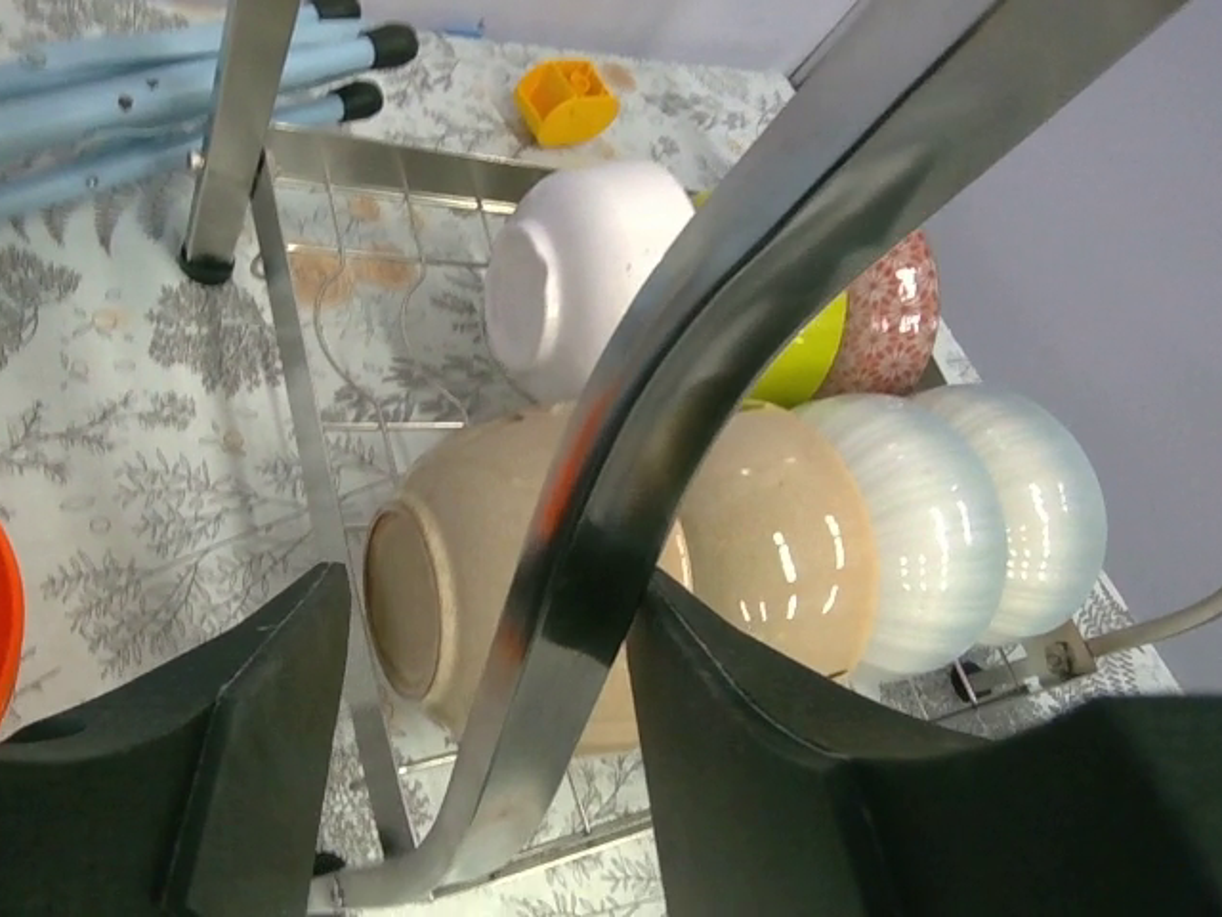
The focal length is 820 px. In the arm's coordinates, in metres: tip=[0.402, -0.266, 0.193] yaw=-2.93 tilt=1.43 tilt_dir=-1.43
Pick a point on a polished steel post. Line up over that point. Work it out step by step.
Polished steel post: at (946, 75)
Where the gripper would land: (490, 570)
Error right in the image ≈ -0.004 m
Error up in the image ≈ 0.005 m
Image right, in the arm's axes = (cos(yaw), sin(yaw)) = (cos(-2.93), sin(-2.93)) = (-0.978, -0.210)
Image up, in the arm's axes = (-sin(yaw), cos(yaw)) = (0.210, -0.978)
Move = error right × image right + error up × image up = -0.004 × (-0.978, -0.210) + 0.005 × (0.210, -0.978) = (0.005, -0.004) m
Target = tip + move = (0.402, -0.266) + (0.005, -0.004) = (0.407, -0.270) m
Length of the move = √(0.005² + (-0.004)²) = 0.006 m
Lined up before moving (within 0.02 m)? 0.006 < 0.02, so yes
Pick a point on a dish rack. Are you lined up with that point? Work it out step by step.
Dish rack: at (377, 214)
Where the gripper would land: (490, 570)
Error right in the image ≈ 0.012 m, after correcting for the viewing angle (in raw pixels, the point is left of the landing spot)
Error up in the image ≈ 0.272 m
Image right, in the arm's axes = (cos(yaw), sin(yaw)) = (cos(-2.93), sin(-2.93)) = (-0.978, -0.210)
Image up, in the arm's axes = (-sin(yaw), cos(yaw)) = (0.210, -0.978)
Move = error right × image right + error up × image up = 0.012 × (-0.978, -0.210) + 0.272 × (0.210, -0.978) = (0.045, -0.269) m
Target = tip + move = (0.402, -0.266) + (0.045, -0.269) = (0.447, -0.535) m
Length of the move = √(0.045² + (-0.269)²) = 0.273 m
Lined up (within 0.02 m)? 0.273 ≥ 0.02, so no
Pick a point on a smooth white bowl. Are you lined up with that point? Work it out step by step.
Smooth white bowl: at (1053, 501)
Where the gripper would land: (490, 570)
Error right in the image ≈ 0.251 m
Error up in the image ≈ 0.089 m
Image right, in the arm's axes = (cos(yaw), sin(yaw)) = (cos(-2.93), sin(-2.93)) = (-0.978, -0.210)
Image up, in the arm's axes = (-sin(yaw), cos(yaw)) = (0.210, -0.978)
Move = error right × image right + error up × image up = 0.251 × (-0.978, -0.210) + 0.089 × (0.210, -0.978) = (-0.227, -0.140) m
Target = tip + move = (0.402, -0.266) + (-0.227, -0.140) = (0.175, -0.406) m
Length of the move = √((-0.227)² + (-0.140)²) = 0.267 m
Lined up (within 0.02 m)? 0.267 ≥ 0.02, so no
